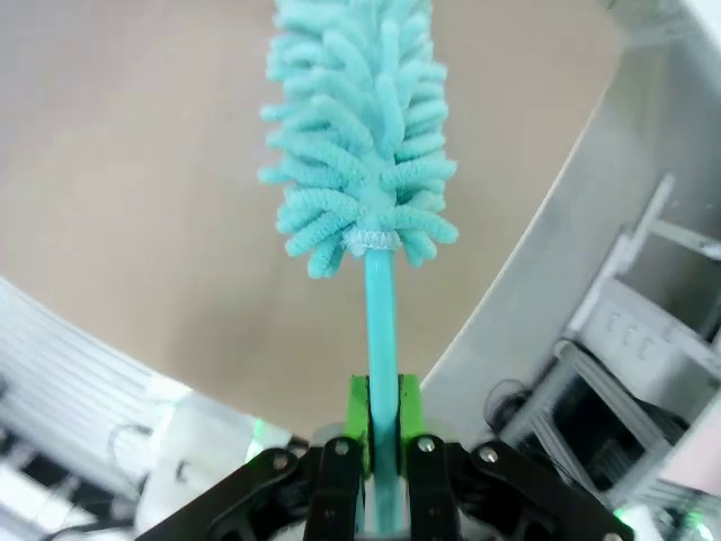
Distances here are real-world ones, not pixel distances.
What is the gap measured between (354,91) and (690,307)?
196.8 centimetres

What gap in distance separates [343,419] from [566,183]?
3.755 feet

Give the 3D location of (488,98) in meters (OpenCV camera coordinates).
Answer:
(0.122, -0.171, 0.343)

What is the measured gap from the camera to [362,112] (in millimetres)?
121

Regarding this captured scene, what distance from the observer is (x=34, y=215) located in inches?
13.74

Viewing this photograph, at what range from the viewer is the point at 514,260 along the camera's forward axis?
1.286 m

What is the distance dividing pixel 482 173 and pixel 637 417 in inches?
39.94

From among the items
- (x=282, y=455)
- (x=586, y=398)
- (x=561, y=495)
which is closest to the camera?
(x=561, y=495)

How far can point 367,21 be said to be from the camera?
0.123 meters

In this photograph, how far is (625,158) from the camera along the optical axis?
118.5 centimetres

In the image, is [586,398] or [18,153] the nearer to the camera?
[18,153]

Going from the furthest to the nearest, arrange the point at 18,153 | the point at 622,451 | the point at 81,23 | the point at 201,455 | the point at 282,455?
the point at 622,451 → the point at 201,455 → the point at 18,153 → the point at 81,23 → the point at 282,455

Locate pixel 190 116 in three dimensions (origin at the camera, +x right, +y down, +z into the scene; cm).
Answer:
(-15.5, -15.1, 33.4)

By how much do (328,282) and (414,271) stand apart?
0.277 ft

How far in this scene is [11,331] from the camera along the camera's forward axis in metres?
0.539

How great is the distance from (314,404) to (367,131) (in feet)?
1.235

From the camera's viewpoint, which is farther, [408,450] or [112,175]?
[112,175]

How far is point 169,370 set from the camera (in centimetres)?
42.0

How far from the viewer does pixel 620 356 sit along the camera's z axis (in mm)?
1178

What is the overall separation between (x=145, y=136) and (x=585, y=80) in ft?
1.447

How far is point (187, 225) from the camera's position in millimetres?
368

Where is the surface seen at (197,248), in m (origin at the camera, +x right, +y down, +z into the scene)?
(-0.157, -0.031, 0.376)

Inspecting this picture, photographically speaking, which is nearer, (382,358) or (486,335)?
(382,358)
